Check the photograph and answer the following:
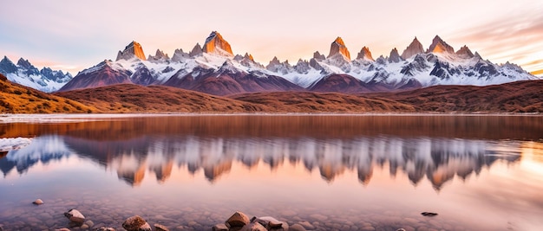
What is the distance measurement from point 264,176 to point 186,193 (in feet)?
23.5

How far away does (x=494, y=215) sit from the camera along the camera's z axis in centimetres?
1711

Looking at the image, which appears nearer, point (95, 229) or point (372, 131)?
point (95, 229)

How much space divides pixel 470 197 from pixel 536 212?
133 inches

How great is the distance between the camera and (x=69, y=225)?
1512 centimetres

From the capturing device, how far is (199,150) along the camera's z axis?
4178cm

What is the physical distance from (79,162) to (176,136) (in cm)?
2780

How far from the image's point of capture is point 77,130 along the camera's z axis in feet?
232

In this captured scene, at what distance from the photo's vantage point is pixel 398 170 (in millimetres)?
29984

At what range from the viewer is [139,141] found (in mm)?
50625

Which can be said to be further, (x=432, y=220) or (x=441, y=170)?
(x=441, y=170)

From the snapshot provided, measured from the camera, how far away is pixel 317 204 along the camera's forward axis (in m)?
19.1

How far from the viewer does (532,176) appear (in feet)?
88.7

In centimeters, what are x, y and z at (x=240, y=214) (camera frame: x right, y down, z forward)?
(-132, 425, 1573)

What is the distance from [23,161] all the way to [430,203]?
32.9 m

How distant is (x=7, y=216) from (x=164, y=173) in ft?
39.0

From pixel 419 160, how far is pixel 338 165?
8817 millimetres

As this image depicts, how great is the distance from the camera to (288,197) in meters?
20.6

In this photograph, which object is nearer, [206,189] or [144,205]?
[144,205]

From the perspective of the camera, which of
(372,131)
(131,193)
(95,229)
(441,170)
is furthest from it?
(372,131)

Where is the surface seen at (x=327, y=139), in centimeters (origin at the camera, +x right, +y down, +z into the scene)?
(861, 374, 5628)

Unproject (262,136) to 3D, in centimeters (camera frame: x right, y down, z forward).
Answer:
(-154, 351, 6169)

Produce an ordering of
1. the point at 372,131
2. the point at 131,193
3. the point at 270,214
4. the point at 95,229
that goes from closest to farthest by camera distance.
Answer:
the point at 95,229, the point at 270,214, the point at 131,193, the point at 372,131
